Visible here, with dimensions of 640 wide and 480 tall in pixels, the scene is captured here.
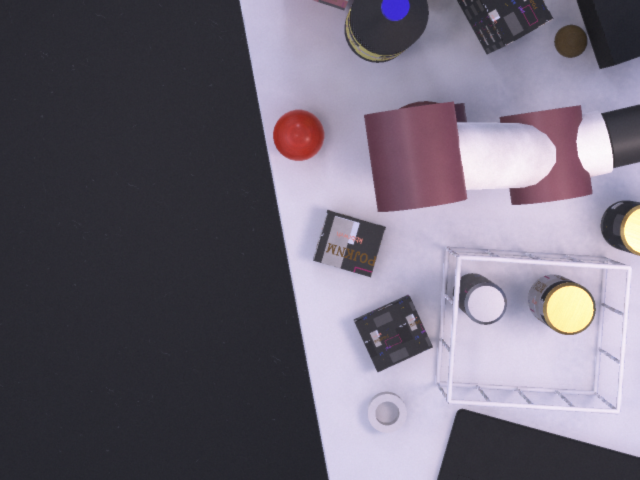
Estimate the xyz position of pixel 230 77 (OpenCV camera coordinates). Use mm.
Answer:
(-170, -308, 2728)

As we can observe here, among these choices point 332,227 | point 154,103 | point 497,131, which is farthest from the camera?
point 154,103

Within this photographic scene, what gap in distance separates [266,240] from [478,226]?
0.90 metres

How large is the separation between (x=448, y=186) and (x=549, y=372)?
514mm

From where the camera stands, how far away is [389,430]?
1897 mm

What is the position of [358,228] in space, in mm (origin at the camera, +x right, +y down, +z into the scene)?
(50, -15, 1870)

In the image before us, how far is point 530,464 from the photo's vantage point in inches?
75.27

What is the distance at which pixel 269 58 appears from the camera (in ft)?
6.17

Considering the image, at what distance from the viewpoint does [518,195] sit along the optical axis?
5.477 ft

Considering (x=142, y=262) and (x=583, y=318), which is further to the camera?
(x=142, y=262)

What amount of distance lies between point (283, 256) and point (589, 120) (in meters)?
1.17

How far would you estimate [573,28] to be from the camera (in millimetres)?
1851

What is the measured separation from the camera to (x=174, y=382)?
2.76m

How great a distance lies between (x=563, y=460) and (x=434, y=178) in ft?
1.95

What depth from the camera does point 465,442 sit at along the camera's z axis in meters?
1.91

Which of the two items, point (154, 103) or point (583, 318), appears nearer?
point (583, 318)

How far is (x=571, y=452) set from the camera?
6.273 feet

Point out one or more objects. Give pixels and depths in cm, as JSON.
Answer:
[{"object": "can", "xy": [562, 304], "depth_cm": 178.8}]
